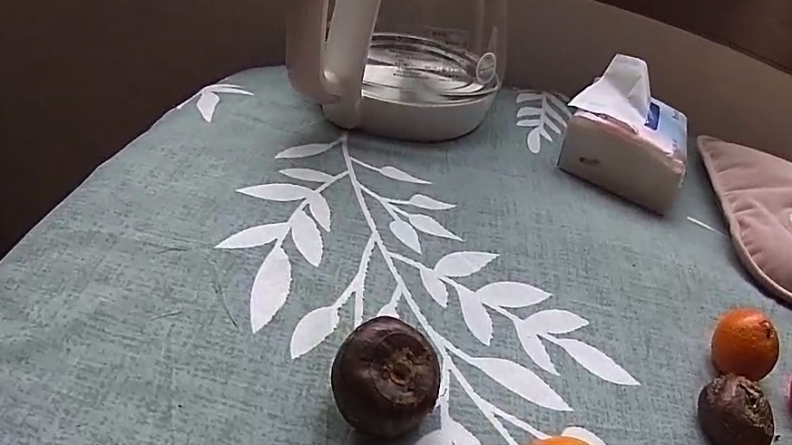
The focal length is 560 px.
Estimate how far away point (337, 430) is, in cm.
20.3
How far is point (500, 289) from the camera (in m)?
0.274
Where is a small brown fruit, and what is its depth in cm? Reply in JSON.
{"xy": [734, 411], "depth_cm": 20.6}
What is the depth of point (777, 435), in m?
0.218
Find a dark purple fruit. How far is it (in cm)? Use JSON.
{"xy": [386, 366], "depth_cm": 19.7}
